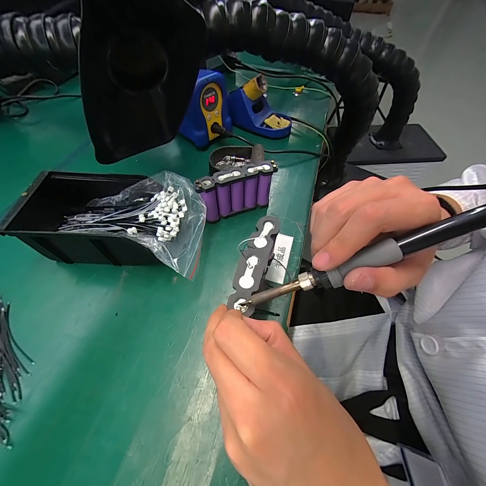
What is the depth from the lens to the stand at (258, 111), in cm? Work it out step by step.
Opposite edges: (248, 81), (284, 138)
Actual size across the line of sight ≈ 14.2 cm
Size in pixels = √((284 − 248)² + (138 − 81)²) = 67 px
Focal length ≈ 230 px
Distance from the camera = focal length × actual size ÷ size in pixels = 230 × 14.2 ÷ 67 = 48.7 cm
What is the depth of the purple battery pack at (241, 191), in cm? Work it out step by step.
Opposite edges: (197, 192), (278, 167)
Actual size across the line of sight ≈ 12.7 cm
Size in pixels = √((278 − 197)² + (192 − 167)²) = 85 px
Distance from the camera = focal length × actual size ÷ size in pixels = 230 × 12.7 ÷ 85 = 34.4 cm
